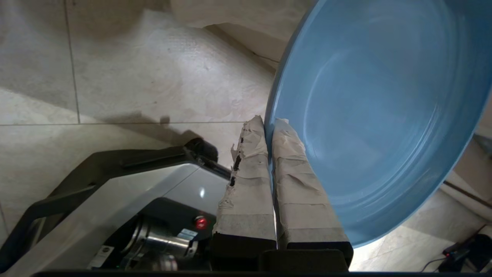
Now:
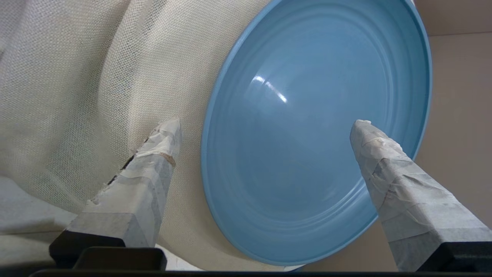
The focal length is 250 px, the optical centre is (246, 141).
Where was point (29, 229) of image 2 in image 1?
[123, 120]
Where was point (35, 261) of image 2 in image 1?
[132, 148]
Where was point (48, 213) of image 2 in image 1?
[136, 106]
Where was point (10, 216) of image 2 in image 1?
[109, 108]
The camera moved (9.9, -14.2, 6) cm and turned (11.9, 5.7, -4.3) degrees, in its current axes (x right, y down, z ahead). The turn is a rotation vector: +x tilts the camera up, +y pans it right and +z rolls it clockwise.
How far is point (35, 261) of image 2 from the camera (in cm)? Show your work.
Match in image 1: (132, 148)
Lens distortion: small
Corrected for the turn = (132, 148) rotated by (-11.9, -5.7, 4.3) degrees = (95, 192)
Parallax in y = 192 - 261 = -69 px
Pixels from centre = 192 - 141 = 51 px
Depth = (focal length · move down - pixels from centre · move ahead) / parallax = (250 · (-14.2) - 51 · 6) / (-69) = (-3550 - 306) / (-69) = -3856 / (-69) = 55.9 cm
